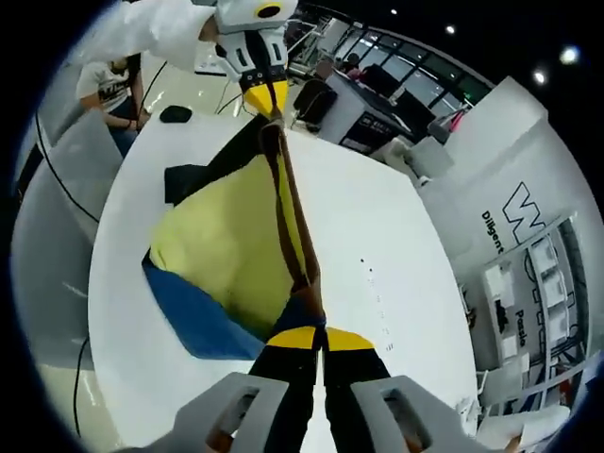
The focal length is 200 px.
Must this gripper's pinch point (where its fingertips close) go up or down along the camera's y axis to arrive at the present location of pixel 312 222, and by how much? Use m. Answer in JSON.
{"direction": "up", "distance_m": 0.087}

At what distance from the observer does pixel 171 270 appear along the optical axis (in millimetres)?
230

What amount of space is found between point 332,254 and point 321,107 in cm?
241.4

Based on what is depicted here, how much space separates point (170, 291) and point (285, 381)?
0.255 meters

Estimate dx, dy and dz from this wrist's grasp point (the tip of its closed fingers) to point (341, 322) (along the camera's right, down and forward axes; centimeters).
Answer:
(4.3, 11.5, 23.8)

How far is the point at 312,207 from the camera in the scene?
480 mm

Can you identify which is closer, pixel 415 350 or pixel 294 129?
pixel 415 350

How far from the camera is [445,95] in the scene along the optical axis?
234.0 centimetres

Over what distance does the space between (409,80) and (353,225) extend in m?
4.444

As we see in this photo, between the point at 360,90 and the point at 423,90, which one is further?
the point at 423,90

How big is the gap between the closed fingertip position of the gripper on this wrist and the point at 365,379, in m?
0.071

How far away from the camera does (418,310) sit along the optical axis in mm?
504

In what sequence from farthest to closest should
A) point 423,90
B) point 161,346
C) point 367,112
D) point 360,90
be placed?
point 423,90, point 360,90, point 367,112, point 161,346

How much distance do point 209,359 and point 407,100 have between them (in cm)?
400.9

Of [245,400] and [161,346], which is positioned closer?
[245,400]

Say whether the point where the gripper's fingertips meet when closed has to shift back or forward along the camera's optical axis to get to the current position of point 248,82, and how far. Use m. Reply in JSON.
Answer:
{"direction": "forward", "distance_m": 0.028}

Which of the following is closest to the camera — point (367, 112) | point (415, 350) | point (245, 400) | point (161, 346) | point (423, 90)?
point (245, 400)

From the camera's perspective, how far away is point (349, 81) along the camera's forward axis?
2.026 meters

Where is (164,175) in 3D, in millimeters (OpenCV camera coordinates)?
(-308, -126, 311)

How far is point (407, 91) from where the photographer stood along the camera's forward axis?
8.937ft

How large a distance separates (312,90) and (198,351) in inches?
107.38

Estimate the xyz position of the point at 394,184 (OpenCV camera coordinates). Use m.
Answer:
(0.359, -0.231, 0.821)

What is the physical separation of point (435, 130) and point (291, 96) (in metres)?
2.212

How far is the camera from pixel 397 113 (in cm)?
234.9

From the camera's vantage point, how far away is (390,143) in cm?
199.5

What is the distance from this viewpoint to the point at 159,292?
218 millimetres

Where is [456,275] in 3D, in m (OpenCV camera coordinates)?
(1.816, 0.499, 2.035)
